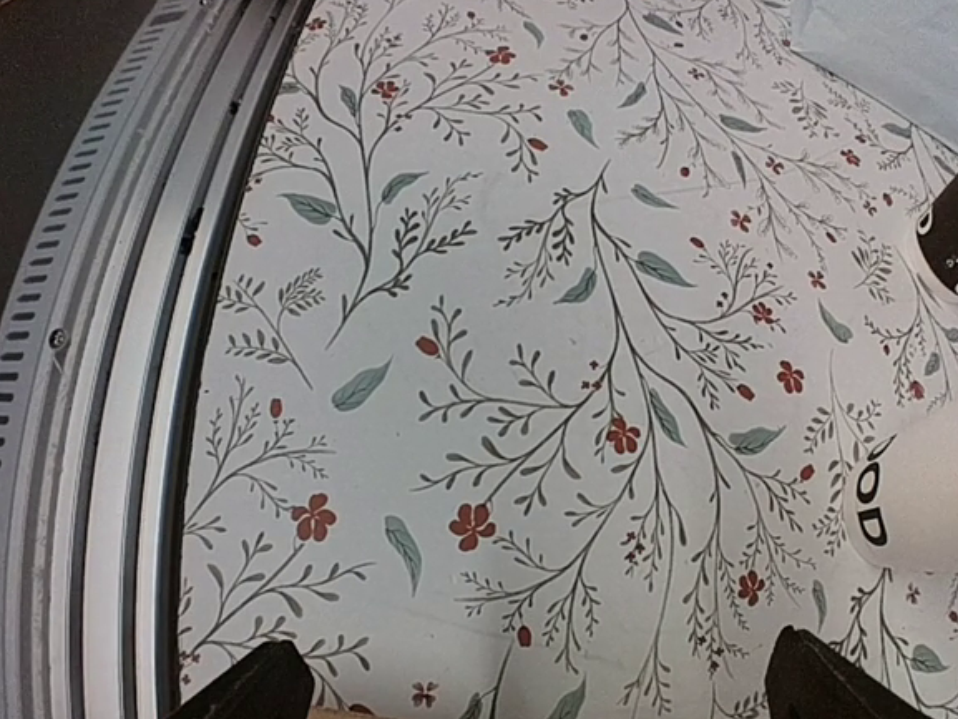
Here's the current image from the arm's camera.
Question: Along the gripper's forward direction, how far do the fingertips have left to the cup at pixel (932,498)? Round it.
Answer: about 8cm

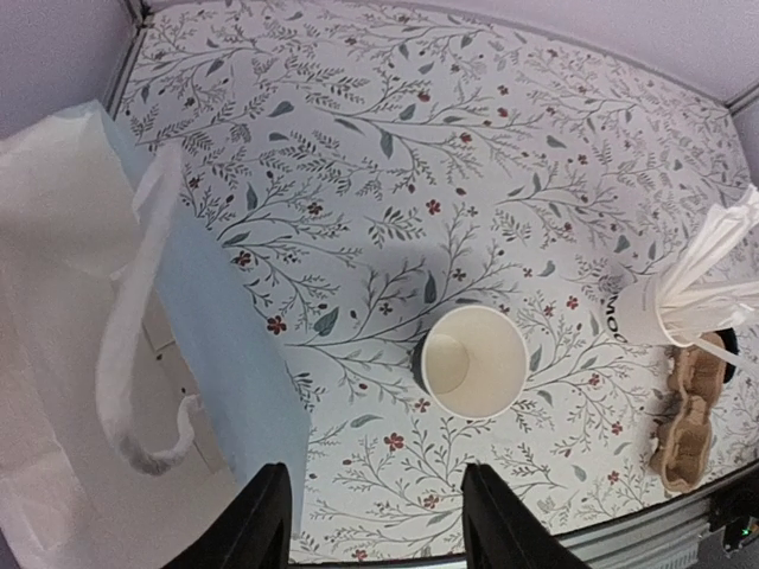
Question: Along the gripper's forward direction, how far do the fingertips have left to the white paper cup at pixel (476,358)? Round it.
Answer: about 25cm

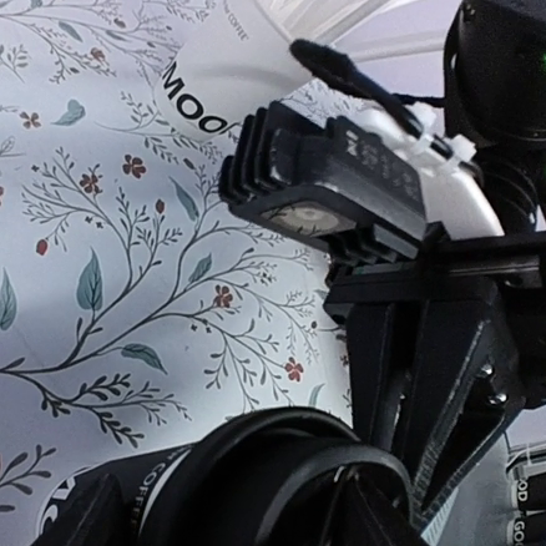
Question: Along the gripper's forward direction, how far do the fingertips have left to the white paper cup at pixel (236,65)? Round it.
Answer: about 20cm

